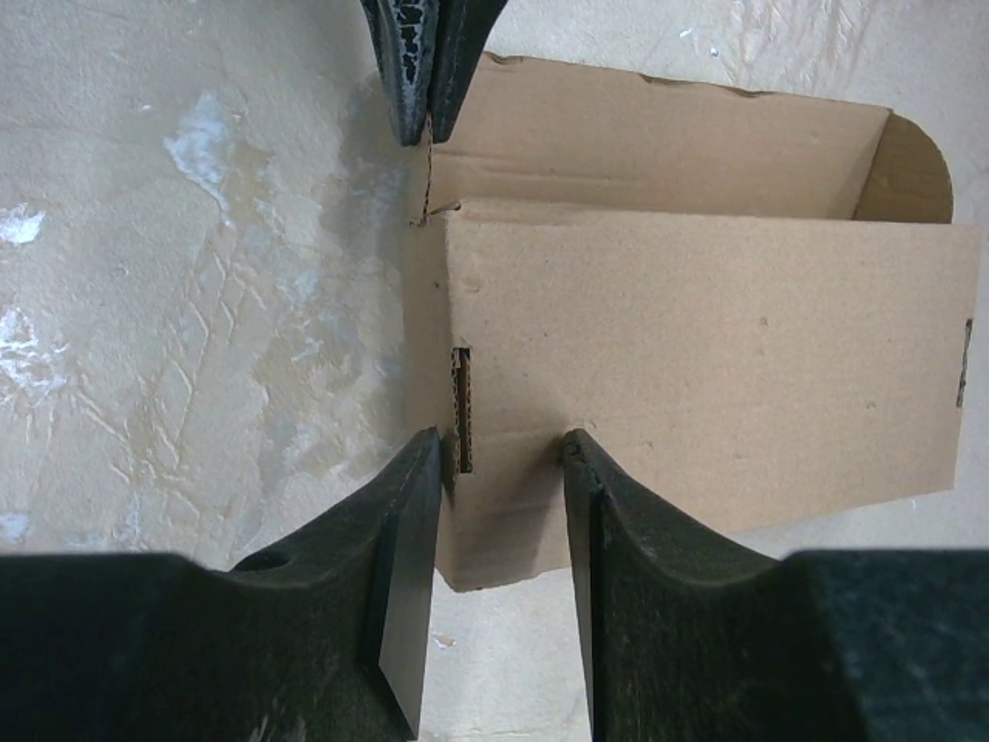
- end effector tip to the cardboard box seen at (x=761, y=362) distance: 7.8 centimeters
